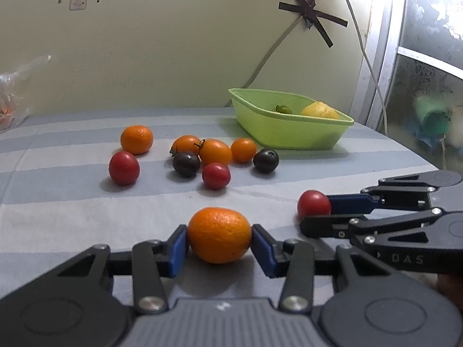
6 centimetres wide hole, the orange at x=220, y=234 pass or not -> Yep
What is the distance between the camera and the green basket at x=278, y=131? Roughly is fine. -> ~32 centimetres
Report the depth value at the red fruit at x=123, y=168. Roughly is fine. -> ~21 centimetres
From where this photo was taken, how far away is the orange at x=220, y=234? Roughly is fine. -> ~13 centimetres
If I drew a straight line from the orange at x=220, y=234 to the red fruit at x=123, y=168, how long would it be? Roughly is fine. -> ~12 centimetres
